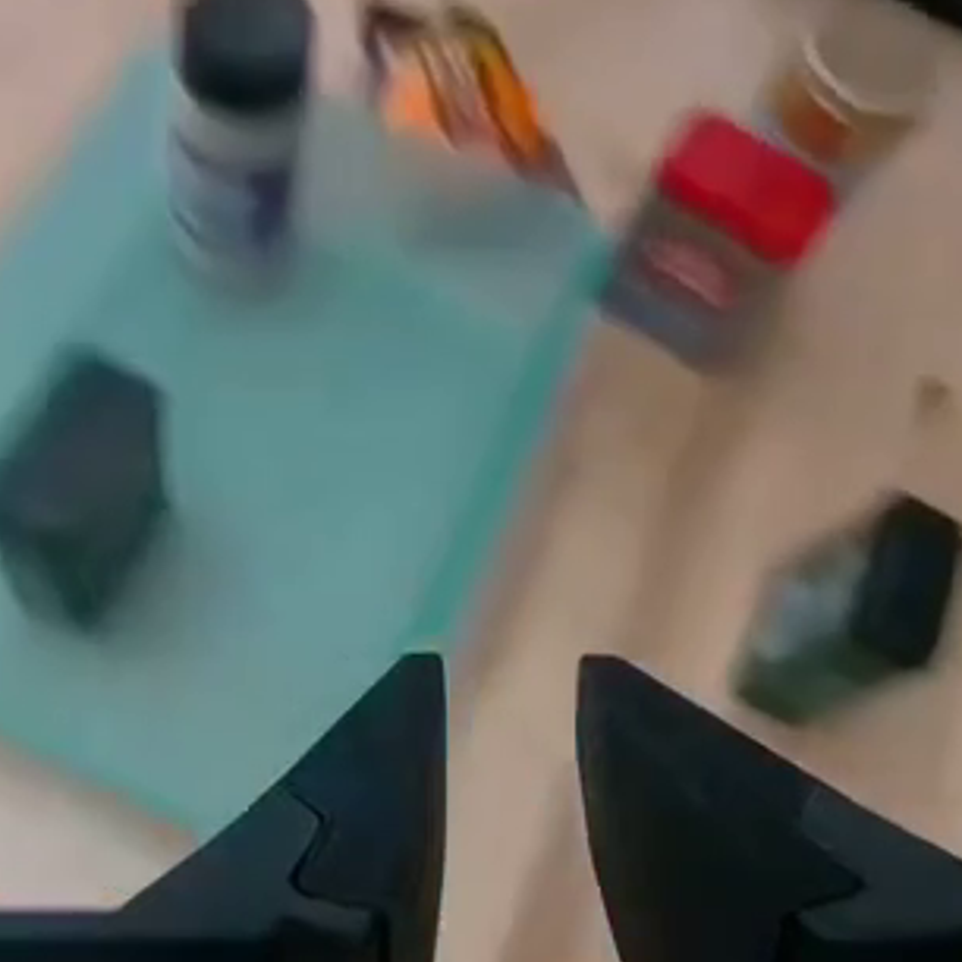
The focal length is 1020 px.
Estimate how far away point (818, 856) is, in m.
0.063
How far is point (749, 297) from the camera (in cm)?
39.2
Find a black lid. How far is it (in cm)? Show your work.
Pixel: (249, 20)
Edge pixels: (180, 42), (309, 42)
Size in pixels = 309 - 180 = 129 px
Physical size ~ 3.9 cm
Distance = focal length * physical size / size in pixels = 1020 * 3.9 / 129 = 30.8 cm
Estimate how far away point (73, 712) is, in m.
0.335
